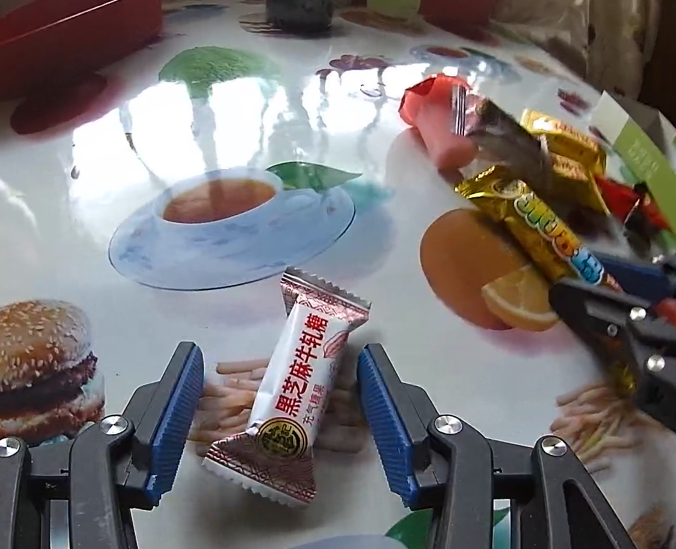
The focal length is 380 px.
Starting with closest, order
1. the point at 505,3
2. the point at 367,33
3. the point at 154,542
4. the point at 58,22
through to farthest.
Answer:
the point at 154,542 < the point at 58,22 < the point at 367,33 < the point at 505,3

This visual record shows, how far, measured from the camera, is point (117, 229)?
0.145 m

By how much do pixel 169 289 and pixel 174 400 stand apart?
2.43 inches

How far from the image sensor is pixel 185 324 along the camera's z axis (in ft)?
0.420

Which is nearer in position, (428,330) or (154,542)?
(154,542)

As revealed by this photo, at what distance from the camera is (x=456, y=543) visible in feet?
0.159

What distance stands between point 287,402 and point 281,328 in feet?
0.122

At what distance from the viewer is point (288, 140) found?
0.194m

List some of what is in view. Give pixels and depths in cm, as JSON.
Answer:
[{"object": "pink-and-white nougat candy", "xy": [301, 385], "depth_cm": 10.6}]

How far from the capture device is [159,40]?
264 mm

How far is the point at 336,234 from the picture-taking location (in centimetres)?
16.2

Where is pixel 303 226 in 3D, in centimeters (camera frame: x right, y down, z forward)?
(-1.5, -2.1, 16.2)

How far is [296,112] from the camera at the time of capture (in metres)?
0.211

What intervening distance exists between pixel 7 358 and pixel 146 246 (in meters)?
0.079

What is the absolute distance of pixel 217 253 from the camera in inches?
5.79

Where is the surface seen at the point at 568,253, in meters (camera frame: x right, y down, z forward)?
(0.108, -0.008, 0.151)

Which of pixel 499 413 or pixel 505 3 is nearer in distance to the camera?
pixel 499 413

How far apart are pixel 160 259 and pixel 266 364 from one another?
62 millimetres
